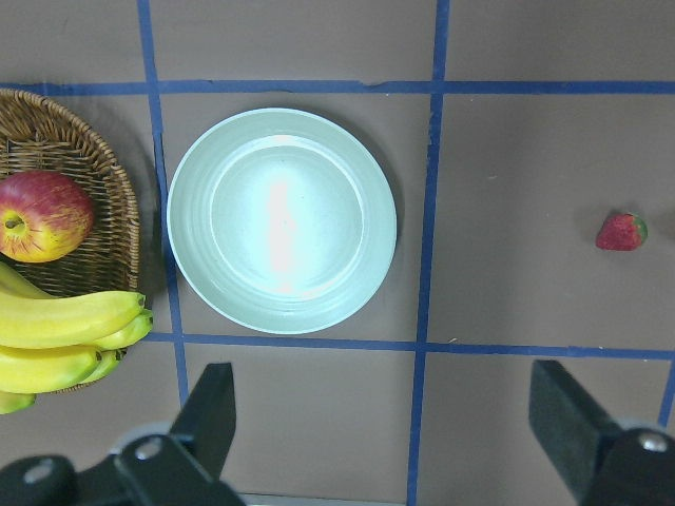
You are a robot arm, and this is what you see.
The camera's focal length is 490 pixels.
- range to the plate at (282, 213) from gripper tips (centimetres): 29.4
- fingertip-to-strawberry distance (centimetres): 33.1
